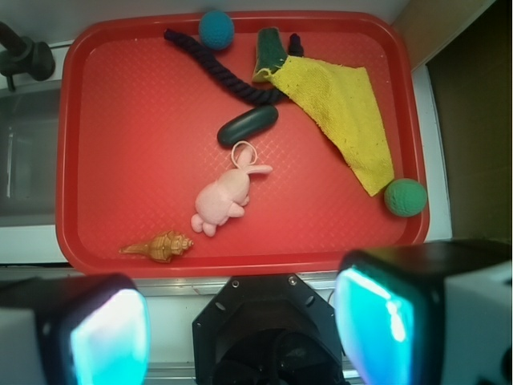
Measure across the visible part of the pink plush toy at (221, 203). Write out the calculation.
Physical size ≈ 11.3 cm
Edges: (201, 232), (257, 154)
Size in pixels = √((257 − 201)² + (232 − 154)²) = 96 px
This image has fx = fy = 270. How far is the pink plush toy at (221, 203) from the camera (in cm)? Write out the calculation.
Distance = focal length × physical size / size in pixels = 270 × 11.3 / 96 = 31.8 cm
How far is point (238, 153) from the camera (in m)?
0.321
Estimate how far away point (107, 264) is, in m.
0.301
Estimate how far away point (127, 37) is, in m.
0.333
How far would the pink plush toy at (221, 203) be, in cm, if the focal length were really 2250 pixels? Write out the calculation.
Distance = focal length × physical size / size in pixels = 2250 × 11.3 / 96 = 264.8 cm
